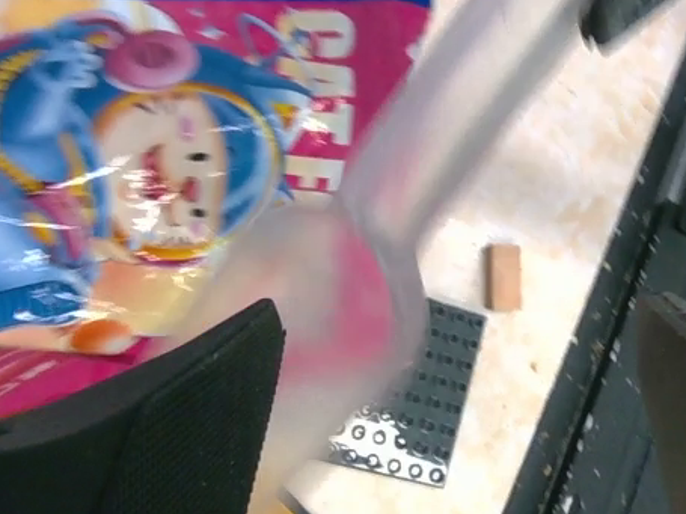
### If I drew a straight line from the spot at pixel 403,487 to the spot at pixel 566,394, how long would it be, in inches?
Best guess: 5.8 in.

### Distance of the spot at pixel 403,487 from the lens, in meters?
Estimated at 0.473 m.

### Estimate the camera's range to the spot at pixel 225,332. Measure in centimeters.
I'd estimate 12.4 cm.

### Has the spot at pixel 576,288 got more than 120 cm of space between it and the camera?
no

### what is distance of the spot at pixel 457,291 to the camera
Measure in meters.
0.494 m, roughly.

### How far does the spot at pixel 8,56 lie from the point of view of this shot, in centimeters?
Approximately 29.8 cm.

